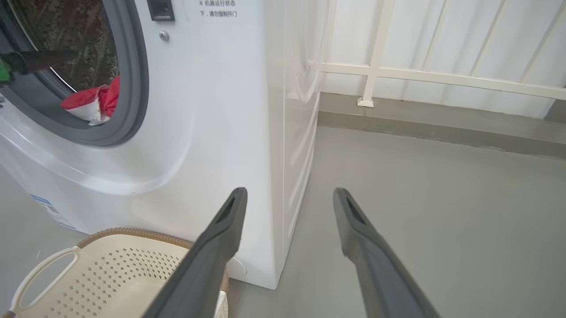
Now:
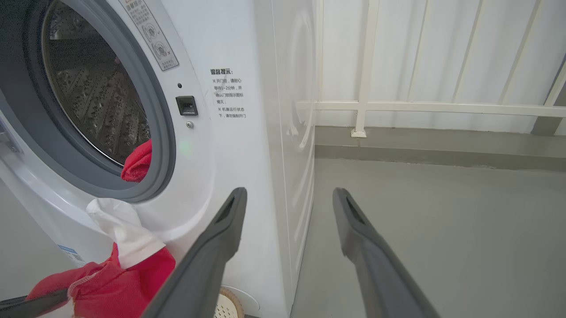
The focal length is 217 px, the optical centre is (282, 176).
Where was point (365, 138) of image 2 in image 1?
[372, 108]
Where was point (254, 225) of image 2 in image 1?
[244, 178]
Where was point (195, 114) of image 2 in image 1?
[171, 19]
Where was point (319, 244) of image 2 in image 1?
[313, 212]
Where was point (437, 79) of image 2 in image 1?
[458, 49]
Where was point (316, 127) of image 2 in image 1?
[321, 93]
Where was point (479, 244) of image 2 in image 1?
[480, 225]
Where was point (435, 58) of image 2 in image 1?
[459, 23]
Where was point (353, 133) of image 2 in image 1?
[359, 102]
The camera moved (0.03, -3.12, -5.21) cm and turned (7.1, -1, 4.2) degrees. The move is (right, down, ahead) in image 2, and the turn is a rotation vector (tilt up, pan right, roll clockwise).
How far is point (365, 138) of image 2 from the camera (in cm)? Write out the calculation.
In image 1: (372, 108)
Lens distortion: small
Without the rotation = (372, 108) rotated by (-7.1, 1, -4.2) degrees = (369, 130)
Disparity in y = 130 - 138 = -8 px, too small to triangulate
Depth ≈ 108.5 cm
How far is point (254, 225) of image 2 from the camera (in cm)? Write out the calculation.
In image 1: (244, 178)
Lens distortion: small
Without the rotation = (244, 178) rotated by (-7.1, 1, -4.2) degrees = (249, 208)
Disparity in y = 208 - 225 = -17 px
Pixels from centre = 208 - 176 = 32 px
Depth = (focal length · move down - pixels from centre · move ahead) / disparity = (217 · (-3.12) - 32 · (-5.21)) / (-17) = (-677.04 - (-166.72)) / (-17) = -510.32 / (-17) = 30.0 cm
